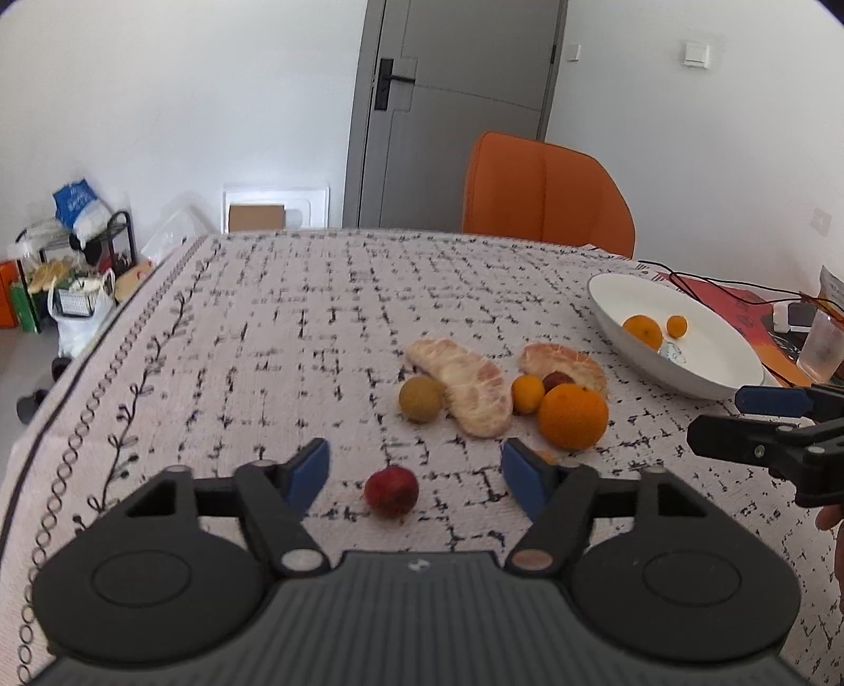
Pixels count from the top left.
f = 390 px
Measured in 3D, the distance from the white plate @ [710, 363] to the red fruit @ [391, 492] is 359 millimetres.
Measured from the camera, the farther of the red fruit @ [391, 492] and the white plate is the white plate.
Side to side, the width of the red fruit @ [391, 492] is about 24 millimetres.
